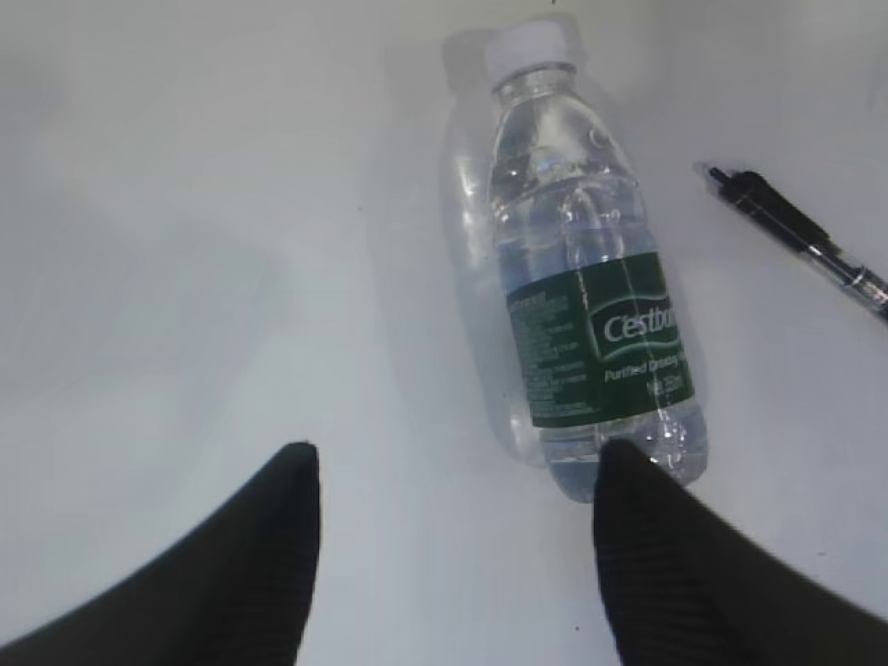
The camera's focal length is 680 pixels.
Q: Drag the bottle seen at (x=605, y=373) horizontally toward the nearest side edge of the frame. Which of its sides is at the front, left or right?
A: right
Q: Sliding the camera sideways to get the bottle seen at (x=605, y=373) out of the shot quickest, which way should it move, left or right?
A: left
